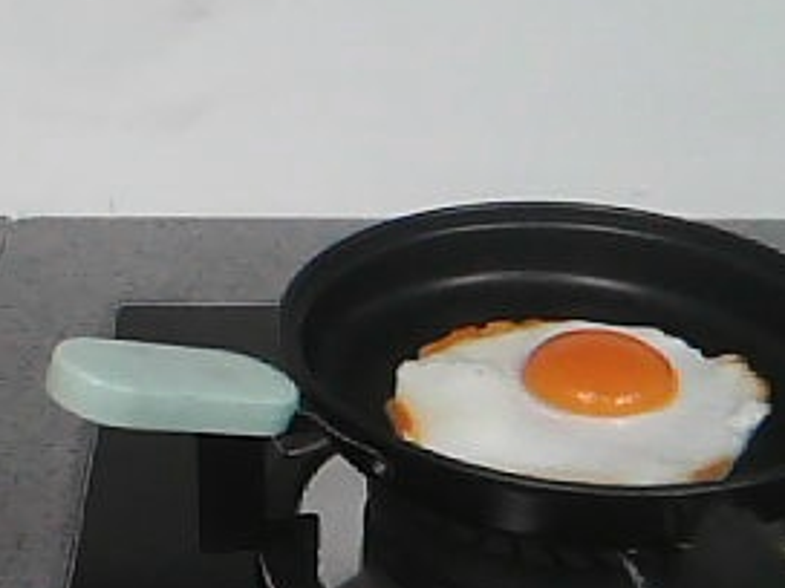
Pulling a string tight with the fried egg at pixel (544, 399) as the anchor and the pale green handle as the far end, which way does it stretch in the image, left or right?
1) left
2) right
1)
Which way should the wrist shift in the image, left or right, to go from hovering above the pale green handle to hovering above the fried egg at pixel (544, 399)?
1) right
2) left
1)
